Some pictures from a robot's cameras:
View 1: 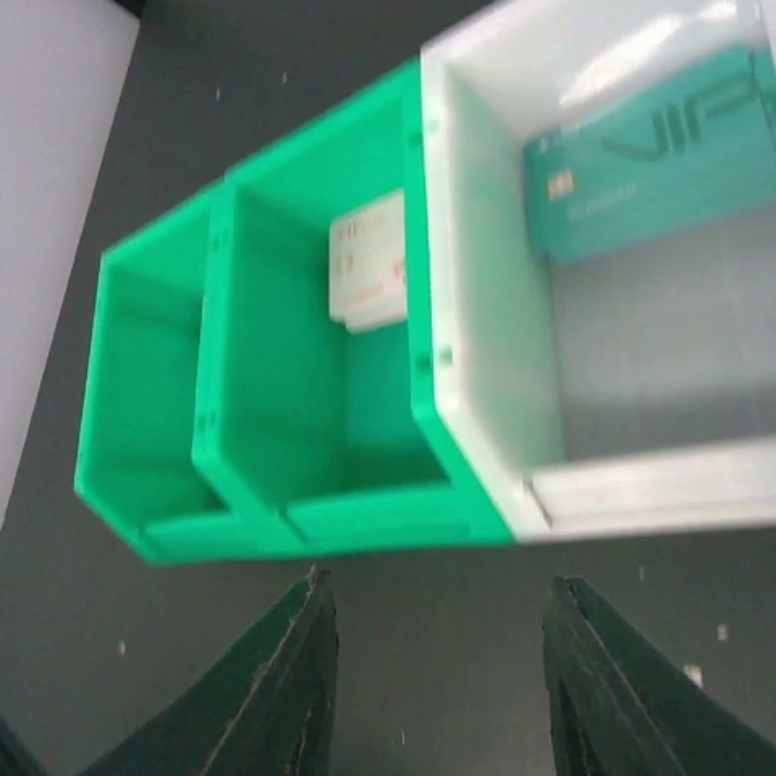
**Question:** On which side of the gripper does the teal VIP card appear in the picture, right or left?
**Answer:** right

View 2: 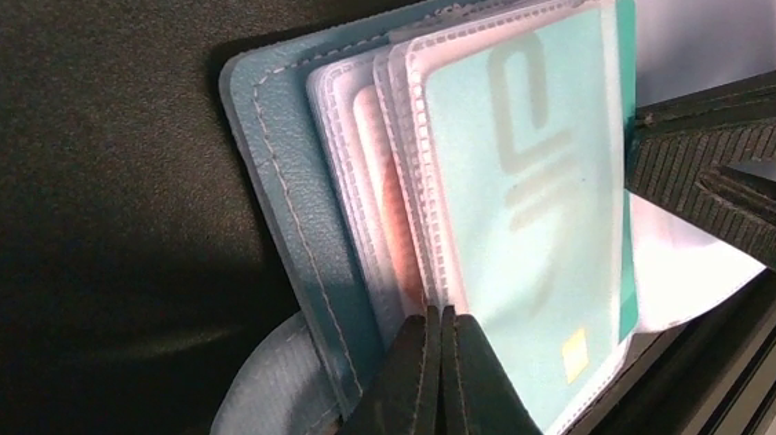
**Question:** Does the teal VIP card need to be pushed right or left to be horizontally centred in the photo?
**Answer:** left

